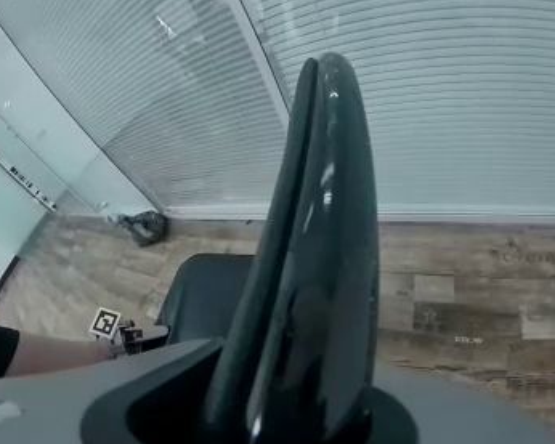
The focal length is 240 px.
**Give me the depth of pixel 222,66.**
0.64 meters

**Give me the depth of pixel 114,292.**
1.23 meters

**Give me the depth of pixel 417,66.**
0.50 meters

